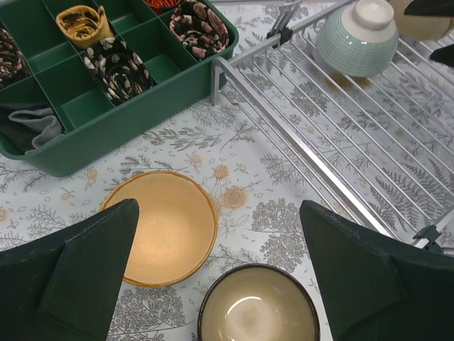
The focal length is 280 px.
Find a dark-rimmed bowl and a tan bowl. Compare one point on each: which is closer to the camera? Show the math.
Dark-rimmed bowl: pixel (257, 312), depth: about 30.6 cm
Tan bowl: pixel (167, 227), depth: about 26.9 cm
Comparison: 26.9 < 30.6
Answer: tan bowl
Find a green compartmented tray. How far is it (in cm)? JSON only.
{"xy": [142, 128], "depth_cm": 37.1}
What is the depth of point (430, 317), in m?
0.060
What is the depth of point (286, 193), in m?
0.362
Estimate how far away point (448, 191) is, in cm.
36.8
